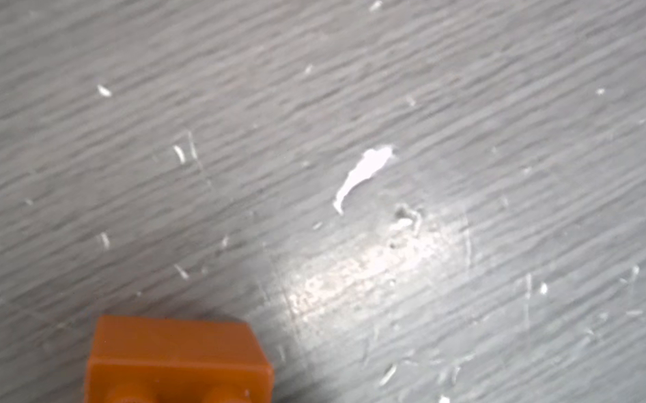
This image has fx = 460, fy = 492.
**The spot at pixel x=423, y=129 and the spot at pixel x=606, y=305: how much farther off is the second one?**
2.6cm

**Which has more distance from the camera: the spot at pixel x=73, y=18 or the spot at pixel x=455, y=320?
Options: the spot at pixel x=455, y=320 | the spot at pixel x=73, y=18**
the spot at pixel x=455, y=320

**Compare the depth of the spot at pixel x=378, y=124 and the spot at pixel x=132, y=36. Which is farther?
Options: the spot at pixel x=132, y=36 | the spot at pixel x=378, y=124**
the spot at pixel x=378, y=124

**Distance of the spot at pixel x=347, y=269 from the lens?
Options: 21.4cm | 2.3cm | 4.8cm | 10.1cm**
10.1cm

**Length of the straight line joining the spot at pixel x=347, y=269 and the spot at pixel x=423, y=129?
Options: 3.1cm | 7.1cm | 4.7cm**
3.1cm

